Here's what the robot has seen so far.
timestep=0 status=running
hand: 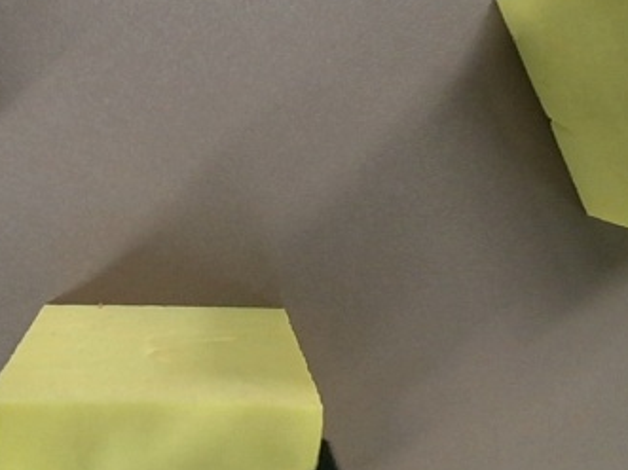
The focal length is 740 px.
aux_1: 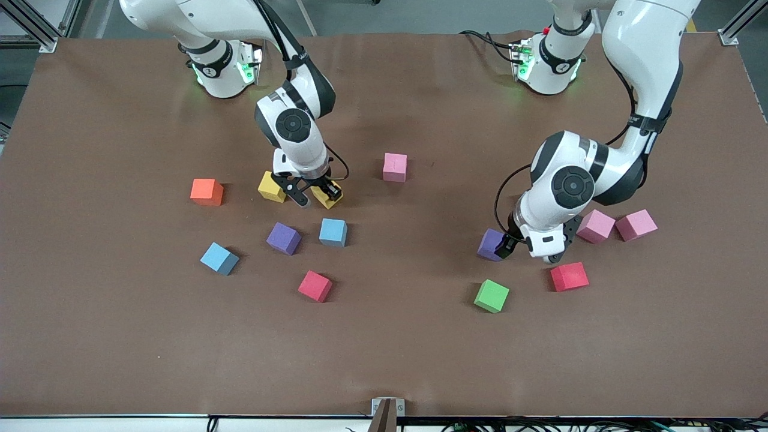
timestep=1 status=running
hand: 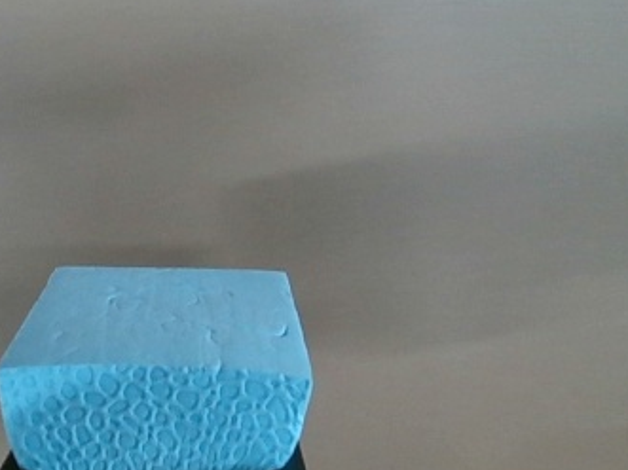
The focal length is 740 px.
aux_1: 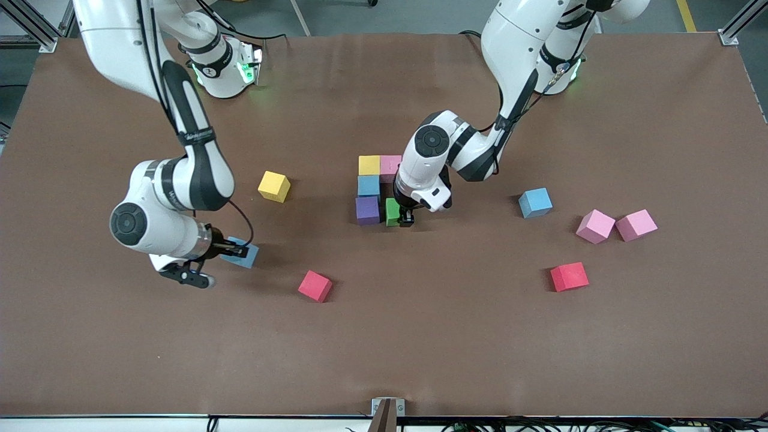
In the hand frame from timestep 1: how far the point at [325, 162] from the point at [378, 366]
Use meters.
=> About 0.078m, straight-line.
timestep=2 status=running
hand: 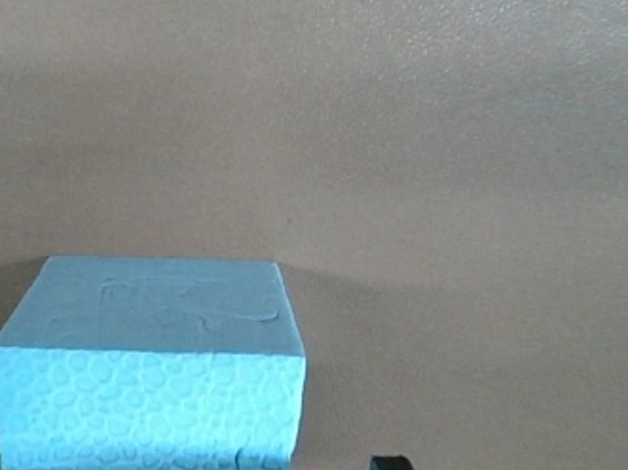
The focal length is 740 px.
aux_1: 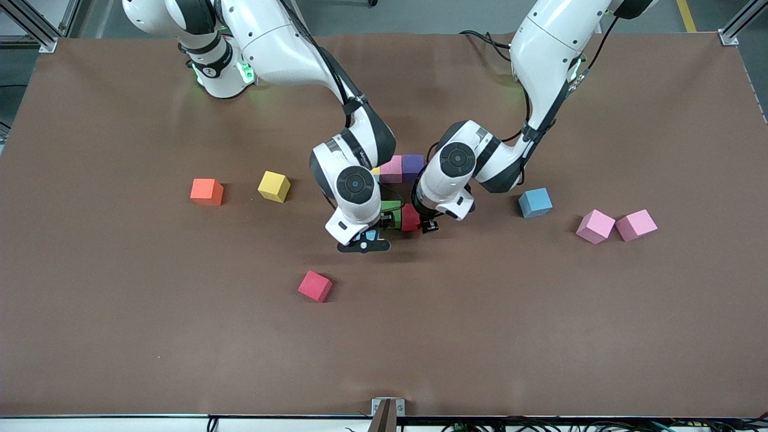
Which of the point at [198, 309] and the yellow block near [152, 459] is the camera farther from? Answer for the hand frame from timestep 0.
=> I'd go with the point at [198, 309].
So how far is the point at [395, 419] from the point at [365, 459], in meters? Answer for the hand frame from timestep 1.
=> About 0.020m apart.
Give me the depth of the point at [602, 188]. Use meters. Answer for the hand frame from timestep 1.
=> The depth is 0.256m.
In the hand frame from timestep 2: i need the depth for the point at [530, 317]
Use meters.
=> About 0.209m from the camera.
